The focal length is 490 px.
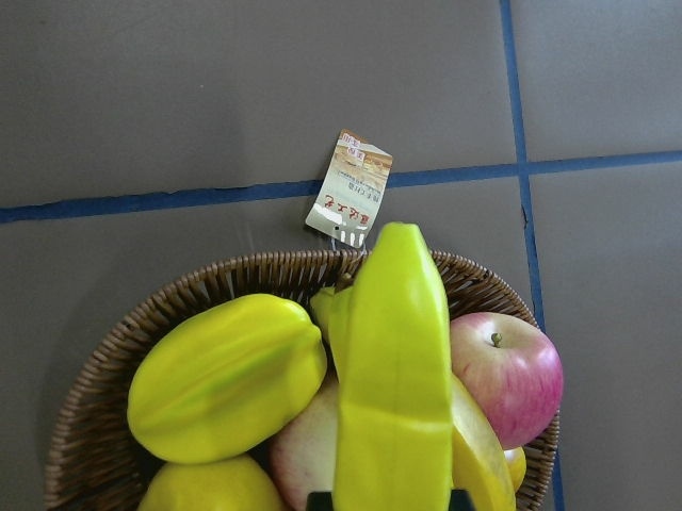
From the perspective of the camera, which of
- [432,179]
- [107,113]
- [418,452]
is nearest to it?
[418,452]

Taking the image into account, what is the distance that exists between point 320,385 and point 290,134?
159 millimetres

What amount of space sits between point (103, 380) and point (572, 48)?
429mm

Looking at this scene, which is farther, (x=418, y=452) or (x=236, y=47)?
(x=236, y=47)

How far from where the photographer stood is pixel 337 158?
0.33 m

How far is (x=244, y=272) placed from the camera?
0.27 meters

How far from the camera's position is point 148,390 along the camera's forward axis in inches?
9.18

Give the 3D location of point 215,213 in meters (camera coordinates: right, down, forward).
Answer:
(-0.077, -0.025, 0.300)

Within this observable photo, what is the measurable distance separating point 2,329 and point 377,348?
0.23 m

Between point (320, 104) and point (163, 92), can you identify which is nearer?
point (163, 92)

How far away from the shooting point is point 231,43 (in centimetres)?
30.5

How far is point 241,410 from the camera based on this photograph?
0.24 m

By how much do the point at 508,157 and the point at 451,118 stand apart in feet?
0.20

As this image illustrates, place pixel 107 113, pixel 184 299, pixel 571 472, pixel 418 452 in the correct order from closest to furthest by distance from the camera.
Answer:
pixel 418 452 → pixel 184 299 → pixel 107 113 → pixel 571 472

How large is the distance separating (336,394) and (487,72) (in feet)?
0.89

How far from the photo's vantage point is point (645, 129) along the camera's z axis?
45.2 centimetres

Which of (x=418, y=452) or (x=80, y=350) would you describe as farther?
(x=80, y=350)

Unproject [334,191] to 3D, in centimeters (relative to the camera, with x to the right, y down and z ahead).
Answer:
(-0.5, -4.1, 31.9)

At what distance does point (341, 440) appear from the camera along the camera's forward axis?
4.75 inches

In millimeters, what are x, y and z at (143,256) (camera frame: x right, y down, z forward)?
(-115, 1, 284)

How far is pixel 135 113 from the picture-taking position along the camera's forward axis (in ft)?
0.93

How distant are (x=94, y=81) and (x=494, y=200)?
284 millimetres

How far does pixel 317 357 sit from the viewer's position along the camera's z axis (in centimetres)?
26.1
